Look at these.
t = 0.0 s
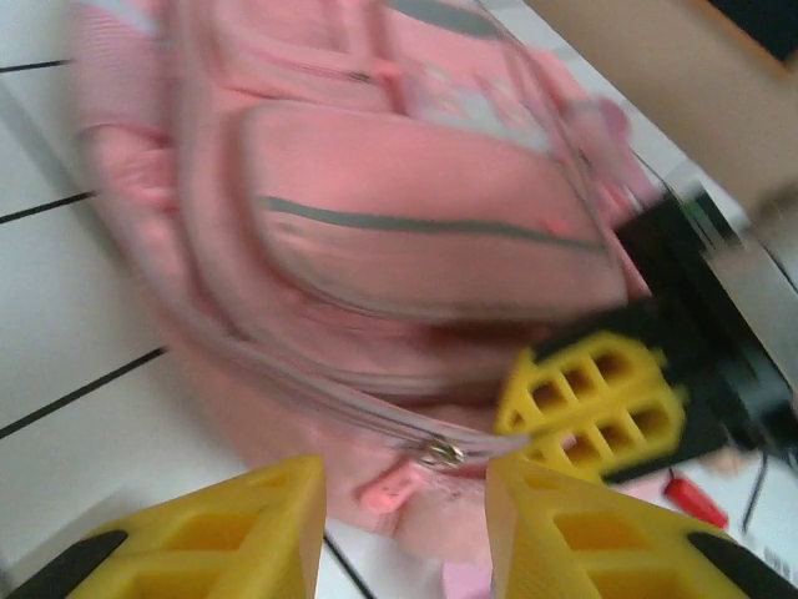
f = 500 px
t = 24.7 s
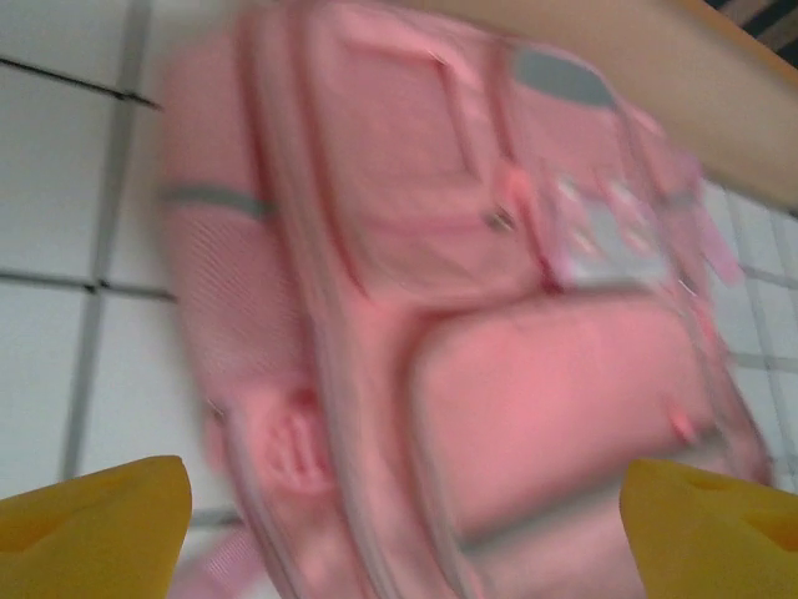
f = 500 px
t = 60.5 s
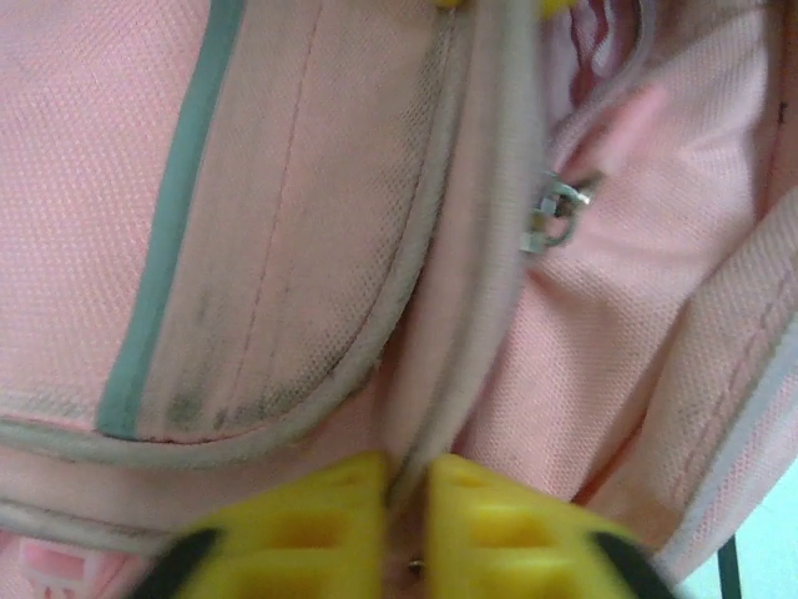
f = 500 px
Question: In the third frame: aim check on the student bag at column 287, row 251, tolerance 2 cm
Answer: No

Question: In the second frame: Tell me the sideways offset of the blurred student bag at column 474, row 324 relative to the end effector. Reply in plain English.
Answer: 3.4 cm to the right or so.

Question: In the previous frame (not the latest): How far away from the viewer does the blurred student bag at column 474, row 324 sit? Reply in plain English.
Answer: The camera is 23.1 cm from the blurred student bag at column 474, row 324.

